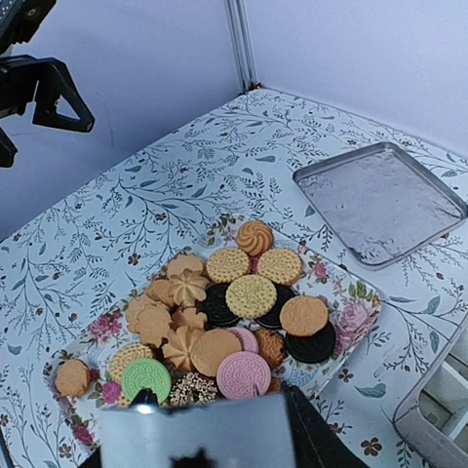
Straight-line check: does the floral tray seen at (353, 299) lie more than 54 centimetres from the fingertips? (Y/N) N
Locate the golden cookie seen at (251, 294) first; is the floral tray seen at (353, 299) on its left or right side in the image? right
